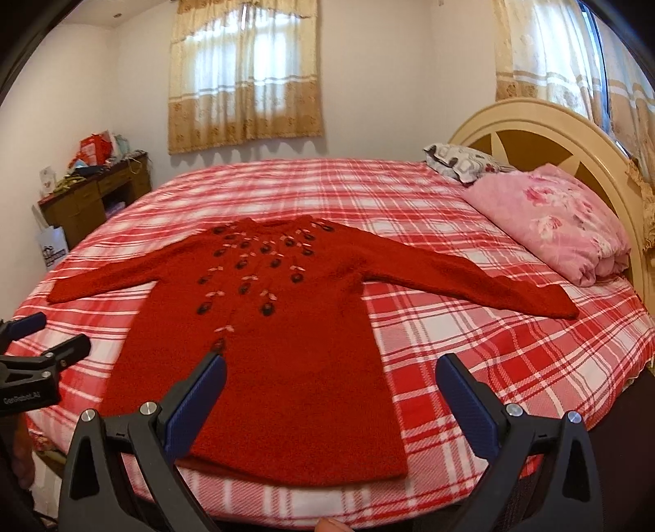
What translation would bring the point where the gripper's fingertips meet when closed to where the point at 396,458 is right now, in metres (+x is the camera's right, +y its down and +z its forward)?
(0.052, 0.103, 0.029)

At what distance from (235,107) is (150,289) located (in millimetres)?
2110

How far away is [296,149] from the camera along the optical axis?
6.809ft

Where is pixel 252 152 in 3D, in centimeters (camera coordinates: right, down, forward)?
(-71.7, -121.1, 204.9)

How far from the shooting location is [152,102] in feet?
5.100

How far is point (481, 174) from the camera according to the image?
2.945 ft

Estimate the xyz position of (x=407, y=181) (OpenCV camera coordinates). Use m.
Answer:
(0.317, -0.408, 0.937)

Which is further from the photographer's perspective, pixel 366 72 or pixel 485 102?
pixel 366 72

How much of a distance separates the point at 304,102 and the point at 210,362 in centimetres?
231.3

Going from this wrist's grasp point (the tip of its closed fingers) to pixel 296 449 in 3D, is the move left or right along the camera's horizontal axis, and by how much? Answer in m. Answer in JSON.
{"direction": "left", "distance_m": 0.029}

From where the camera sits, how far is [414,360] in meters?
0.251

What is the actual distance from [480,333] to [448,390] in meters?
0.214

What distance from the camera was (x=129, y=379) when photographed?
0.223m

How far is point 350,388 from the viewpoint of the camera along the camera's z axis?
229 millimetres

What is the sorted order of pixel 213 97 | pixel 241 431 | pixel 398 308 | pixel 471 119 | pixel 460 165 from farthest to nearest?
pixel 213 97 > pixel 471 119 > pixel 460 165 > pixel 398 308 > pixel 241 431

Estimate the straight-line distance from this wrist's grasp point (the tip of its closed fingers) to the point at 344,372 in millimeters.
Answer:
129

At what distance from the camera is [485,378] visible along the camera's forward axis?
0.679 feet

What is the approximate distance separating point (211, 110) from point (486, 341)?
2.524 metres

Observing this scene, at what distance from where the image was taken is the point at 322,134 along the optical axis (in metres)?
2.003

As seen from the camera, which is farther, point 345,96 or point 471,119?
point 345,96

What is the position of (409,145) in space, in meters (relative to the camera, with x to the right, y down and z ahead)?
(0.775, -1.315, 2.076)

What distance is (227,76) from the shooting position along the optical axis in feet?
5.040

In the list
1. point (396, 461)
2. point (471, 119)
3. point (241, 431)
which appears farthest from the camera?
point (471, 119)

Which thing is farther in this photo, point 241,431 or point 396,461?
point 241,431

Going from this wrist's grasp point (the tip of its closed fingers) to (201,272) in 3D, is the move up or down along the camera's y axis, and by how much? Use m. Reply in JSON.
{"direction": "up", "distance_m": 0.053}

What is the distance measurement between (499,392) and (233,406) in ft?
0.867

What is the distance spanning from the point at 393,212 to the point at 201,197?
66.7cm
